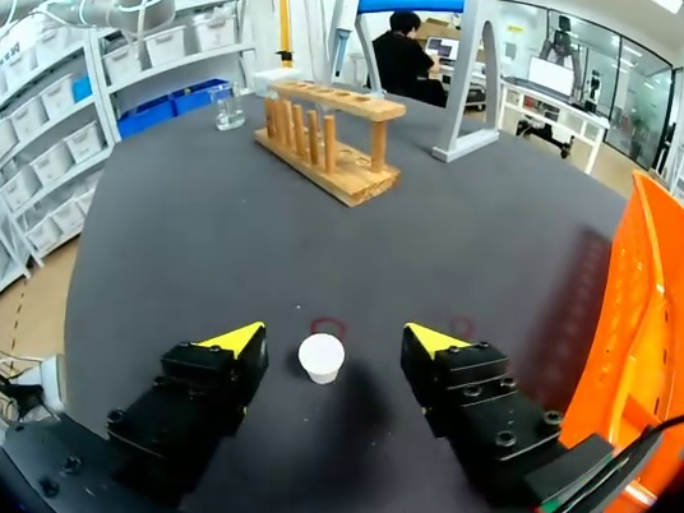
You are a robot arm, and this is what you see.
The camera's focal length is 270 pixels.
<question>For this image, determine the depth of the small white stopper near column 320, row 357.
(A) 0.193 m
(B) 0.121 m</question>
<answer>B</answer>
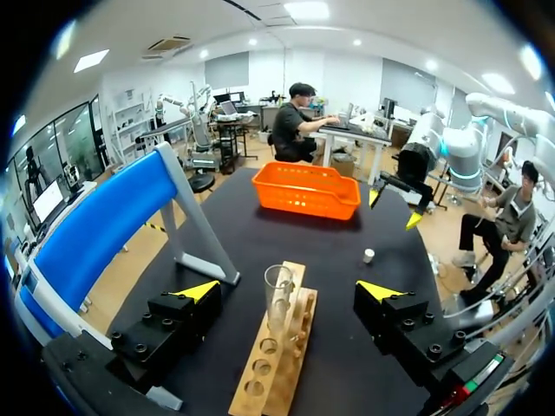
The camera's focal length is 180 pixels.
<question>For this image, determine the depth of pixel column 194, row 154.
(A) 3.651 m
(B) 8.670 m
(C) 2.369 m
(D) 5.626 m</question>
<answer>C</answer>
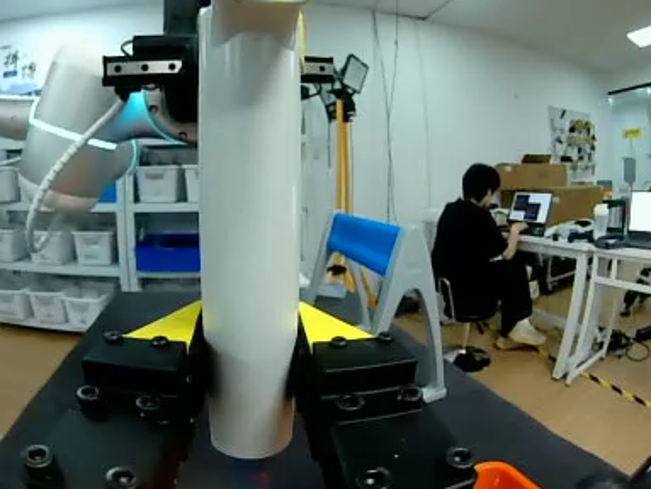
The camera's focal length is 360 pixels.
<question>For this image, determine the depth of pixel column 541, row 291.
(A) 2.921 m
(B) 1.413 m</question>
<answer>A</answer>
